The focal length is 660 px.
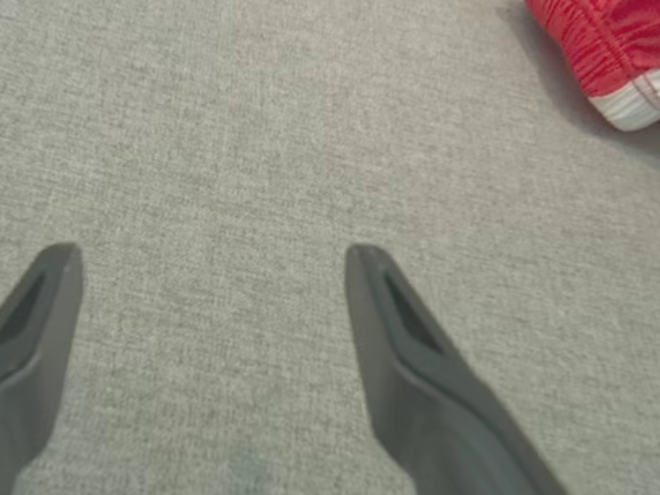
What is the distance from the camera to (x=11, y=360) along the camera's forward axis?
0.08 metres

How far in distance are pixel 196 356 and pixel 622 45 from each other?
0.601 feet

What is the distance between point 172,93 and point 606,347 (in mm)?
138

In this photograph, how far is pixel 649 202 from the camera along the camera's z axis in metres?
0.24

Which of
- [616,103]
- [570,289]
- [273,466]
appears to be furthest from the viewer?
[616,103]

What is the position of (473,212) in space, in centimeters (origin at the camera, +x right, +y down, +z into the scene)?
(4.1, -1.1, 20.3)

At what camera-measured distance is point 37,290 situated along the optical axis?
0.288 feet

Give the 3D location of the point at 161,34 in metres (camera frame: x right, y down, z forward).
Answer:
(-0.053, -0.068, 0.201)

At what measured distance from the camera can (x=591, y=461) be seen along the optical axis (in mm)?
172

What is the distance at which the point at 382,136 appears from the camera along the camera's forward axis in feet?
0.69

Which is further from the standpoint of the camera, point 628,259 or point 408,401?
point 628,259

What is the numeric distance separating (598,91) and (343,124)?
0.10 meters

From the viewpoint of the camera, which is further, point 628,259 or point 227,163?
point 628,259

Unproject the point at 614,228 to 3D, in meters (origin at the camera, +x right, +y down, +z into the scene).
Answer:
(0.086, -0.006, 0.222)

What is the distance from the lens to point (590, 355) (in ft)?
0.62

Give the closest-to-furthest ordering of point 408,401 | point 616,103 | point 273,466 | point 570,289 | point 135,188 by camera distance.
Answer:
point 408,401, point 273,466, point 135,188, point 570,289, point 616,103

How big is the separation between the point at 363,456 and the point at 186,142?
0.303 ft

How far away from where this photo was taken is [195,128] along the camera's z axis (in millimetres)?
182

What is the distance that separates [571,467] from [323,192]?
9.0 centimetres

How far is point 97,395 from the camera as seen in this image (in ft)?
0.44

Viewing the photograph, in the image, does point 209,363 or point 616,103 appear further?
point 616,103

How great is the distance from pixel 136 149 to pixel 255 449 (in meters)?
0.08

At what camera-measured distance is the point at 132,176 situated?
6.48 inches
